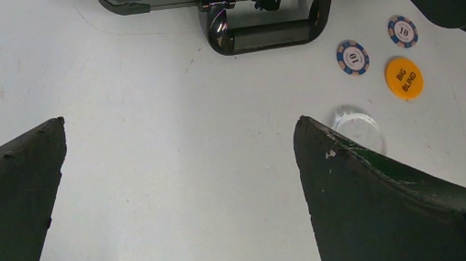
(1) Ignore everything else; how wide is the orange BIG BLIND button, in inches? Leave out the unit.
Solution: 2.0
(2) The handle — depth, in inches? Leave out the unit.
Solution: 15.4
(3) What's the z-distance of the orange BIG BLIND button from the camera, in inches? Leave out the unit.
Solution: 18.0
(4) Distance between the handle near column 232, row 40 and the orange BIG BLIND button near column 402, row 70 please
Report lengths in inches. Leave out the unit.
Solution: 8.6
